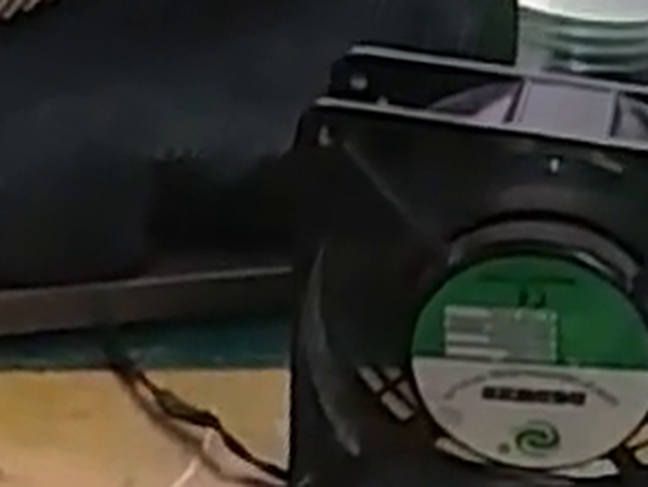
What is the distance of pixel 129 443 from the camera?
43.7 cm

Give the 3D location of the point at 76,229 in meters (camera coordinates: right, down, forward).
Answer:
(-0.073, -0.004, 0.472)

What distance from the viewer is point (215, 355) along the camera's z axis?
48.1 centimetres

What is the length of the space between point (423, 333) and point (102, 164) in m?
0.147

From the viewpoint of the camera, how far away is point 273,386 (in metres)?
0.467

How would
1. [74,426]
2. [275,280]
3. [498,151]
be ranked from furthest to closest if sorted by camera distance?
[275,280], [74,426], [498,151]

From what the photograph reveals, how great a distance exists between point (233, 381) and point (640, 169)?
170 millimetres

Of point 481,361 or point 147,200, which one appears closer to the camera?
point 481,361

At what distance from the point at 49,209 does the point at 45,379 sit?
51 mm

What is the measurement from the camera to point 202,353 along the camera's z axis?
48.2cm

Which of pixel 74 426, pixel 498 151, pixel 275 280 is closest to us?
pixel 498 151

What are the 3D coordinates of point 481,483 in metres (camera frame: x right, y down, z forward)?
(0.043, 0.066, 0.417)

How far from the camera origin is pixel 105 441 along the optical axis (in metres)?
0.438

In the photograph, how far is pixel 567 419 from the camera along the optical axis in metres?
0.370

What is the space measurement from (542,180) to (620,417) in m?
0.062

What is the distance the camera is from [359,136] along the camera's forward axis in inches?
14.01

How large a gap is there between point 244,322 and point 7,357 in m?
0.072

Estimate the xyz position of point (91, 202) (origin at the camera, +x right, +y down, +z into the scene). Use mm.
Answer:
(-68, -12, 471)

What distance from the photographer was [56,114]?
51.9 cm

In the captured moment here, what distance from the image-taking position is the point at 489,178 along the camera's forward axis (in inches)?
13.98

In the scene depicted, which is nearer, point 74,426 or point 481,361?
point 481,361

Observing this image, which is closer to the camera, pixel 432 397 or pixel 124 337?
pixel 432 397

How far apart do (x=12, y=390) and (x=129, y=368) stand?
34 millimetres
